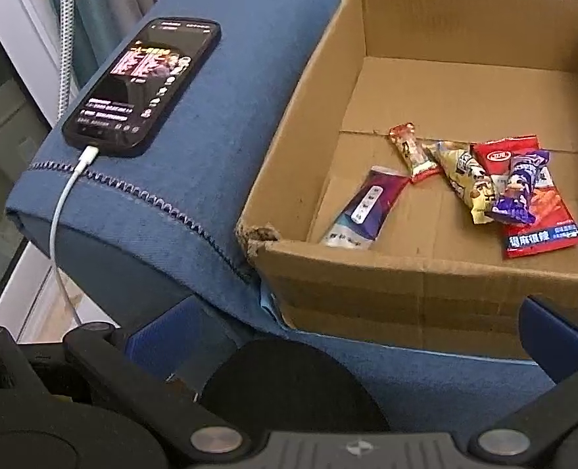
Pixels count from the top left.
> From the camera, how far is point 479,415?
Looks like 35.8 cm.
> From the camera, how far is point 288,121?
Looks like 37.8 cm.
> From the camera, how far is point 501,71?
Looks like 50.2 cm.
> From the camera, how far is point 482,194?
Looks like 37.4 cm.
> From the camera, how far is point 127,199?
Looks like 32.7 cm.
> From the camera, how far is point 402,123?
Looks like 48.9 cm.
